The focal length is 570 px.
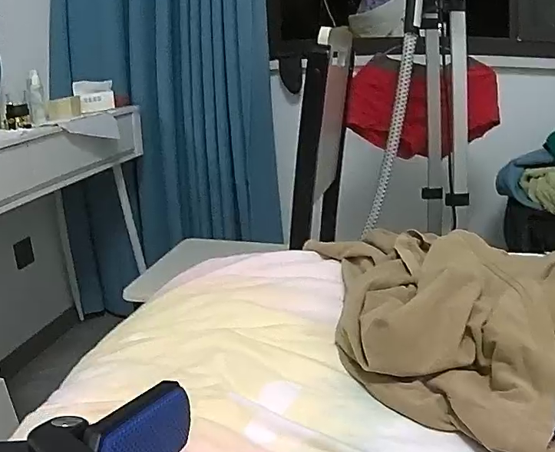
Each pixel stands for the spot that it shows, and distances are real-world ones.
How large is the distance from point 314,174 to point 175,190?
99.8cm

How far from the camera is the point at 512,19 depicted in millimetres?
1671

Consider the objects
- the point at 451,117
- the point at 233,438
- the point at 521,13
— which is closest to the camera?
the point at 233,438

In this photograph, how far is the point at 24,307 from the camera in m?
1.861

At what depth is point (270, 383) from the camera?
44.5 cm

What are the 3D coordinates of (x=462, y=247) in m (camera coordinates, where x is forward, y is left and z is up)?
(0.514, -0.171, -0.020)

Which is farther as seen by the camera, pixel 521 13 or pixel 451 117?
pixel 521 13

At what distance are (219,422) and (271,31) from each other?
178.1 centimetres

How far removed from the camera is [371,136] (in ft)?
4.710

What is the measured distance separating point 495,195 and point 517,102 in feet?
0.982

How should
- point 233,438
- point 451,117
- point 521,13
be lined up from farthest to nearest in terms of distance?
point 521,13 > point 451,117 > point 233,438

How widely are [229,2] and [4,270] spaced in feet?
3.755

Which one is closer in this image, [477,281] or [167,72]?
[477,281]

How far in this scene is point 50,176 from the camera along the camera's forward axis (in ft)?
4.717

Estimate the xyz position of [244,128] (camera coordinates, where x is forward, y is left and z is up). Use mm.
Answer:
(1878, 113, 318)

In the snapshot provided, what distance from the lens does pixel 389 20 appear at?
79.66 inches

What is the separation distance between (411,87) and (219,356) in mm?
1014

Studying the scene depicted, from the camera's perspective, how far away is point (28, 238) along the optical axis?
1.892 metres

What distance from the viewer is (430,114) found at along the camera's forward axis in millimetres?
1323

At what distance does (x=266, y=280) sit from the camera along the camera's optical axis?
0.608m

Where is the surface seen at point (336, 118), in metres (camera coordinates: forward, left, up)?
(1.234, -0.125, 0.233)

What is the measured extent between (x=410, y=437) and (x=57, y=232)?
6.286ft

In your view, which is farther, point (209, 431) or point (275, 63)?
point (275, 63)
